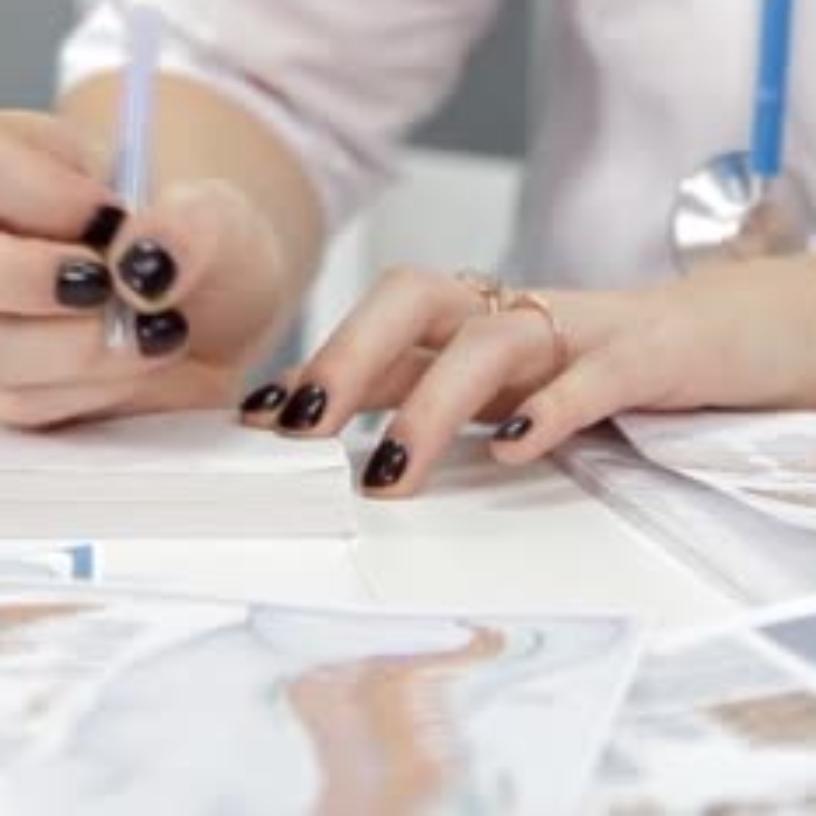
Which has more distance from the camera: the stack of paper at (148, 481) or the stethoscope chest piece?
[A] the stack of paper
[B] the stethoscope chest piece
Answer: [B]
depth from camera for the blue pen
[A] 92 centimeters
[B] 170 centimeters
Answer: [A]
how far away is the stack of paper at (148, 481) from the stethoscope chest piece at (737, 215)
[A] 130 centimeters
[B] 27 centimeters
[C] 59 centimeters
[D] 12 centimeters
Answer: [B]
Estimate the stethoscope chest piece's real width, not how big it looks in the image.
[A] 7 centimeters
[B] 4 centimeters
[C] 2 centimeters
Answer: [B]
